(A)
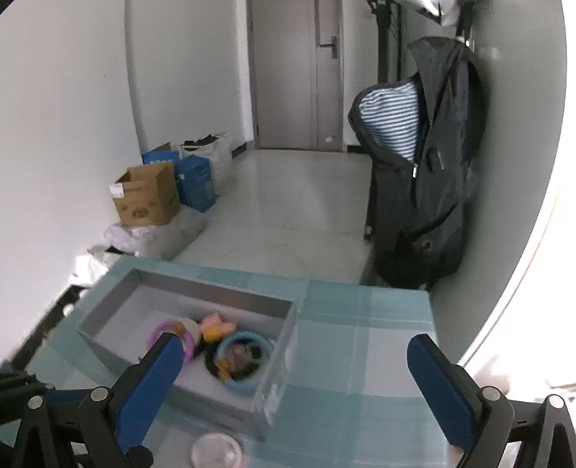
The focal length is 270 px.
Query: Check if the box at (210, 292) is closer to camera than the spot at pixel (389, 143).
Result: yes
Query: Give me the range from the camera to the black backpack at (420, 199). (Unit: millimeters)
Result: 395
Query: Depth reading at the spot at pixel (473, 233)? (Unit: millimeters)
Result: 376
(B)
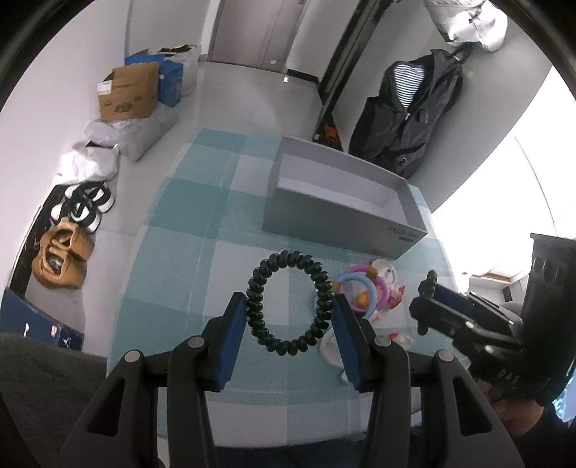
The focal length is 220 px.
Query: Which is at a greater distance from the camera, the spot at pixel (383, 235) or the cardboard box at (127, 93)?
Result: cardboard box at (127, 93)
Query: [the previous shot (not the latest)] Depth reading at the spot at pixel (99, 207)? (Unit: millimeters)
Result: 995
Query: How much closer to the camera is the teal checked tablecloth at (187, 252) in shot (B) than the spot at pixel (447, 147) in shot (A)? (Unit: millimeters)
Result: 141
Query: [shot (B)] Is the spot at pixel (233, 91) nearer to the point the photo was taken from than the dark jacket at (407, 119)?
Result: no
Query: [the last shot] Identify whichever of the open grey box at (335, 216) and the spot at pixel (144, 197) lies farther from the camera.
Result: spot at pixel (144, 197)
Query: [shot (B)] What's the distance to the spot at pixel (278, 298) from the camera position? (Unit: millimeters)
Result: 199
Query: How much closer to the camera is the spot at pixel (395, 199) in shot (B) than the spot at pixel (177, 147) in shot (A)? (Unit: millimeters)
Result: 1224
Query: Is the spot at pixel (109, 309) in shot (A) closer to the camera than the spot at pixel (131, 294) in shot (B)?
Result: no
